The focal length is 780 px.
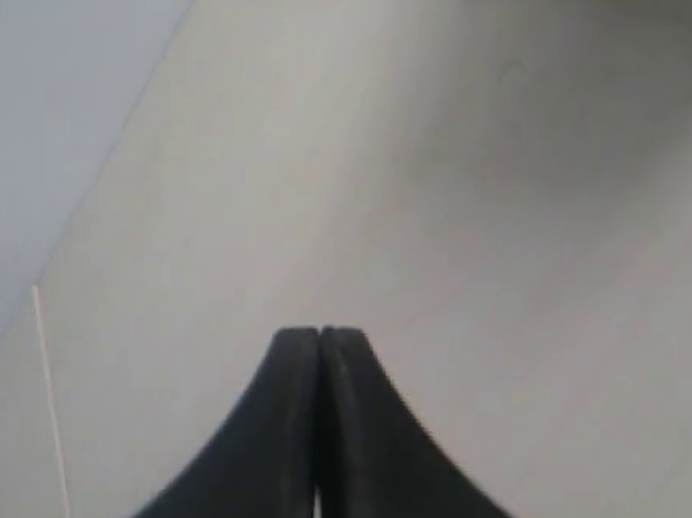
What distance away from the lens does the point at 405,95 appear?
41.0 centimetres

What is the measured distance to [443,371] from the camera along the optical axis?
0.343 metres

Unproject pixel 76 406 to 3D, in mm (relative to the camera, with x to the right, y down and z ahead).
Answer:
(-216, 117, 636)

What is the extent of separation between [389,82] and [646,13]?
0.151 metres

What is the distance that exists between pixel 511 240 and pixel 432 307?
50mm

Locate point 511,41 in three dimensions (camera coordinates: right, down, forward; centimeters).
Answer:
(7.7, -10.2, 35.9)

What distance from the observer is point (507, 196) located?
337 mm

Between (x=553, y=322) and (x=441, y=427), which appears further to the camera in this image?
(x=441, y=427)

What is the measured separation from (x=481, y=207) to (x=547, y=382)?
84 millimetres

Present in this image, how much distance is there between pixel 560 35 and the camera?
33.7 cm

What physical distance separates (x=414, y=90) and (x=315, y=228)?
9.7cm

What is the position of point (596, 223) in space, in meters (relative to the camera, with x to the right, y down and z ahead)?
(0.095, -0.014, 0.301)

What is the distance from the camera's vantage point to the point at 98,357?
628mm

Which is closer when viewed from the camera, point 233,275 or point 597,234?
point 597,234

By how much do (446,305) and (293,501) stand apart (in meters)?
0.280

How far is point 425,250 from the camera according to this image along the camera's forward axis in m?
0.368

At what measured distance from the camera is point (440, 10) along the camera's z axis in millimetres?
404

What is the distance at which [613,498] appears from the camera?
27.3 centimetres

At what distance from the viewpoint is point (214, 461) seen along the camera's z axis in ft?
0.266

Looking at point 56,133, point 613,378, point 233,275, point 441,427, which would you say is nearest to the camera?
point 613,378

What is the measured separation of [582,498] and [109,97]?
1.850 ft

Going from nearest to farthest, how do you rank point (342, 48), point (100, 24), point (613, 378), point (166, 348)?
1. point (613, 378)
2. point (342, 48)
3. point (166, 348)
4. point (100, 24)

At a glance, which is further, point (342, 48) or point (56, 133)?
point (56, 133)
